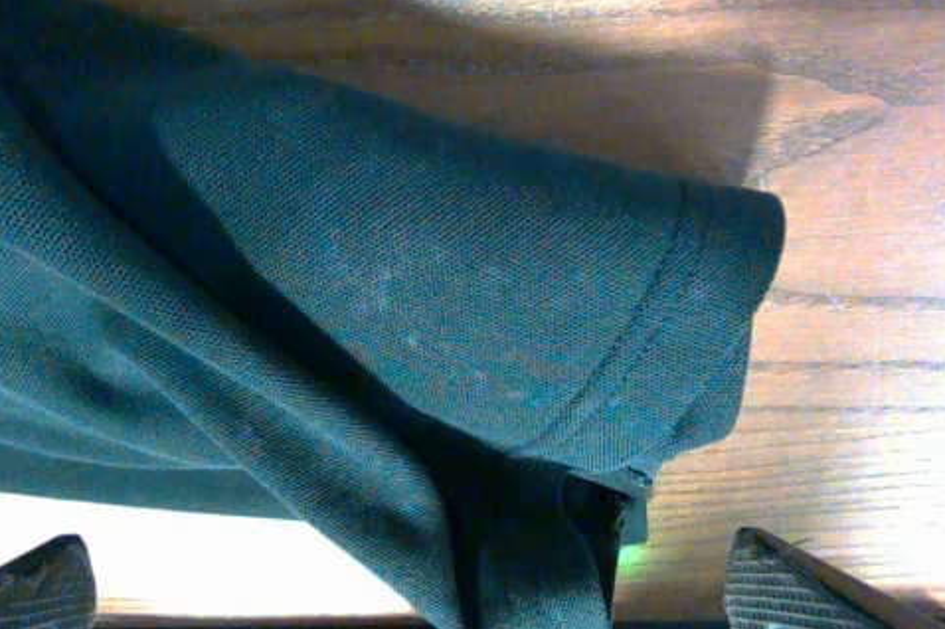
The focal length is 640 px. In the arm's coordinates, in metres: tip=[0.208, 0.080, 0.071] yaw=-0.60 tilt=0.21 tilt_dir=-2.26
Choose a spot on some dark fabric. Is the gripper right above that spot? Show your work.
Dark fabric: pixel (169, 279)
Where the gripper would land: (408, 365)
Error right in the image ≈ -0.046 m
Error up in the image ≈ 0.022 m
Image right, in the arm's axes = (cos(yaw), sin(yaw)) = (cos(-0.60), sin(-0.60)) = (0.825, -0.565)
Image up, in the arm's axes = (-sin(yaw), cos(yaw)) = (0.565, 0.825)
Move = error right * image right + error up * image up = -0.046 * (0.825, -0.565) + 0.022 * (0.565, 0.825) = (-0.026, 0.044) m
New position = tip + move = (0.208, 0.080) + (-0.026, 0.044) = (0.182, 0.124) m
Distance to move = sqrt((-0.026)^2 + 0.044^2) = 0.051 m
Lined up (within 0.02 m)? 0.051 >= 0.02, so no
